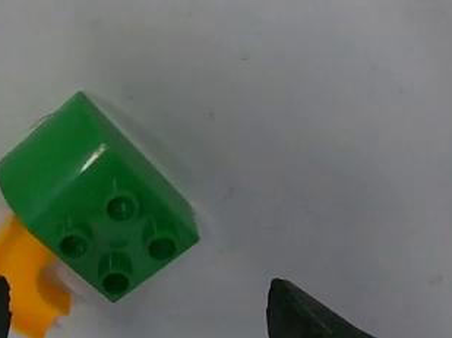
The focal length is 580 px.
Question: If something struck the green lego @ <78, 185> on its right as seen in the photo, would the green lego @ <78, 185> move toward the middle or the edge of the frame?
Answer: the edge

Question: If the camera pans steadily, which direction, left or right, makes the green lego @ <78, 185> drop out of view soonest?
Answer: right

